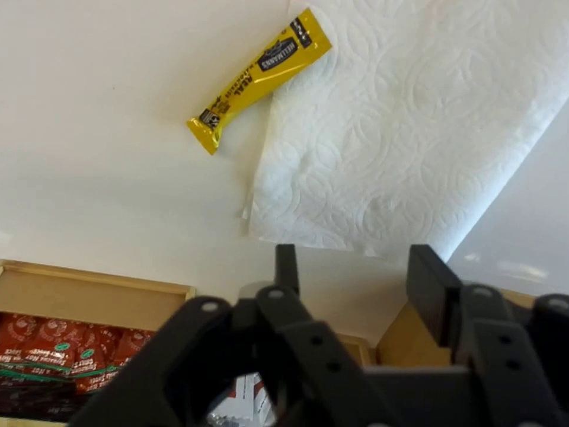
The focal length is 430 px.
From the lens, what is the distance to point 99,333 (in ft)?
1.12

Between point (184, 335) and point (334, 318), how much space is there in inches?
12.95

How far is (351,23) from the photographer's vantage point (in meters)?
0.25

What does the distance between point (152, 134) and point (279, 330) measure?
223 mm

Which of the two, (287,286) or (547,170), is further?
(547,170)

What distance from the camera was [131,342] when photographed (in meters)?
0.34

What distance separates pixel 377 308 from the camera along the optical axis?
1.347ft

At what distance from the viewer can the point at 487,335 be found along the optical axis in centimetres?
10.0

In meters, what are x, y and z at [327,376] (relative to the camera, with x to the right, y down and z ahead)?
(0.008, 0.032, 0.086)

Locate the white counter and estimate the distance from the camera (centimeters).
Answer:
[72,153], 29.8 centimeters

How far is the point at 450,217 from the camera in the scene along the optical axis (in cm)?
32.9

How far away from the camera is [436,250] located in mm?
350

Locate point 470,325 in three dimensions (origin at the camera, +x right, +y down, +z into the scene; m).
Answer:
(0.045, 0.027, 0.106)

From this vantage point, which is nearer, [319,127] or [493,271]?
[319,127]

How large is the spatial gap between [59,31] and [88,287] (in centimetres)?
20.3

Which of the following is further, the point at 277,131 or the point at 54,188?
the point at 54,188

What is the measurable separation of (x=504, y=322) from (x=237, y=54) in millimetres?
213

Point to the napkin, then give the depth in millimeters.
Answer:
(404, 118), 282 millimeters

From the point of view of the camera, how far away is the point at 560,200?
33.4cm
